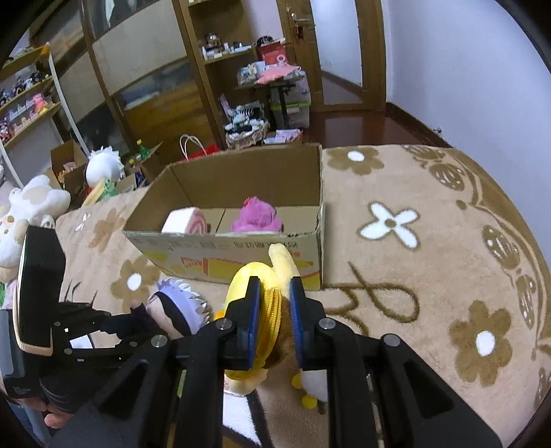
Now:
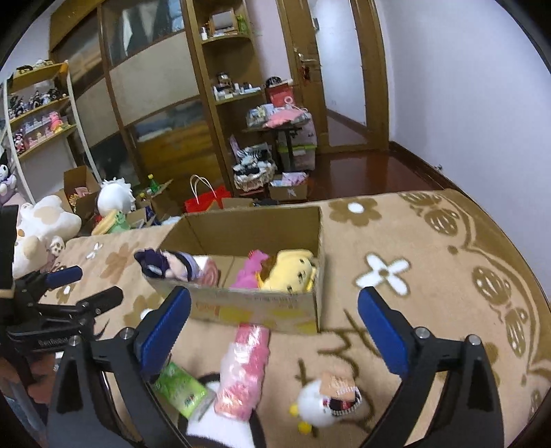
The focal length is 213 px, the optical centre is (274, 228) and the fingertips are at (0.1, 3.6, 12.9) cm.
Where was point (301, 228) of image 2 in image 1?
[298, 170]
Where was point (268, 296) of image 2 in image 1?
[262, 239]
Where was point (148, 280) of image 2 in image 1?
[131, 238]
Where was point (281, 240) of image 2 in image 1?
[277, 186]
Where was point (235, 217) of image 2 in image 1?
[224, 162]
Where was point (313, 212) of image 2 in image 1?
[312, 150]
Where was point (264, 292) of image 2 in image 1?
[257, 234]
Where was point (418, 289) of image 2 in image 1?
[428, 243]
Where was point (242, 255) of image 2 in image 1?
[235, 206]
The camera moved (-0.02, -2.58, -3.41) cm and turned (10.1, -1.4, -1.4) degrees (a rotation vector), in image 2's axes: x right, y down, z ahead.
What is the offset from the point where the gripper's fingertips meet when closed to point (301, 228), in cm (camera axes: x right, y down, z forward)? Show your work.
Match in image 1: (298, 170)
Lens distortion: small
Without the rotation = (298, 170) rotated by (-10.1, 1.4, 1.4) degrees = (303, 209)
Disparity in y = 209 - 228 = -19 px
Pixels from centre = 209 - 228 = -19 px
Depth = (focal length · move down - pixels from centre · move ahead) / disparity = (213 · (-2.58) - (-19) · (-3.41)) / (-19) = (-549.54 - 64.79) / (-19) = -614.33 / (-19) = 32.3 cm
Right of the camera = (x - centre x) · depth / focal length = (301 - 274) · 32.3 / 213 = 4.1 cm
Down from the camera = (y - centre y) · depth / focal length = (228 - 228) · 32.3 / 213 = 0.0 cm
Offset = (right, down, depth) - fingertips = (4.1, 0.0, 32.3) - (0.1, 3.6, 12.9) = (4.0, -3.6, 19.4) cm
Between the fingers? no
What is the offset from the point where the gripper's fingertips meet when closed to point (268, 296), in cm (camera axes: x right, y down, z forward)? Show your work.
Match in image 1: (262, 239)
Lens distortion: small
Without the rotation = (262, 239) rotated by (-10.1, 1.4, 1.4) degrees = (266, 277)
Disparity in y = 277 - 296 = -19 px
Pixels from centre = 277 - 228 = 49 px
Depth = (focal length · move down - pixels from centre · move ahead) / disparity = (213 · (-2.58) - 49 · (-3.41)) / (-19) = (-549.54 - (-167.09)) / (-19) = -382.45 / (-19) = 20.1 cm
Right of the camera ≈ -0.7 cm
Down from the camera ≈ 6.6 cm
Offset = (right, down, depth) - fingertips = (-0.7, 6.6, 20.1) - (0.1, 3.6, 12.9) = (-0.8, 3.0, 7.2) cm
Between the fingers? no
